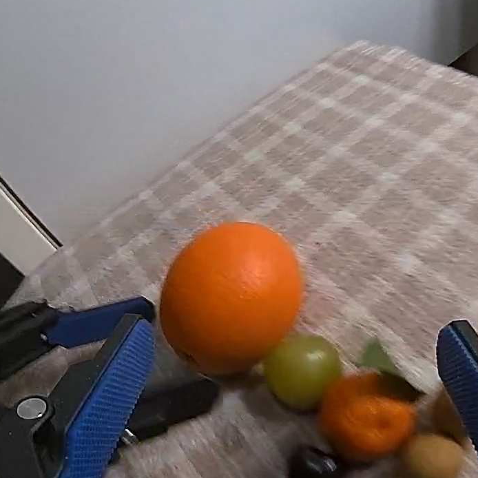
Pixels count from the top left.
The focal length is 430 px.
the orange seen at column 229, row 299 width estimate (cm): 7.1
